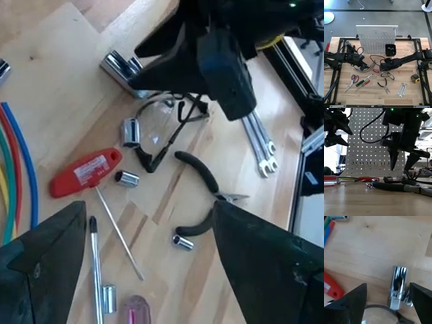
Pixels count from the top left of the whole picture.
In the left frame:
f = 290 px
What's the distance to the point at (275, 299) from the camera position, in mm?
73

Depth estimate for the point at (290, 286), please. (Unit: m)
0.068

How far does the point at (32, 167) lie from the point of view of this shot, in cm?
22.2

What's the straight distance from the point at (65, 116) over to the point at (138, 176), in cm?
9.6

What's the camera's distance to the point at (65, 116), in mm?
257

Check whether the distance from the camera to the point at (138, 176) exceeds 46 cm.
No.

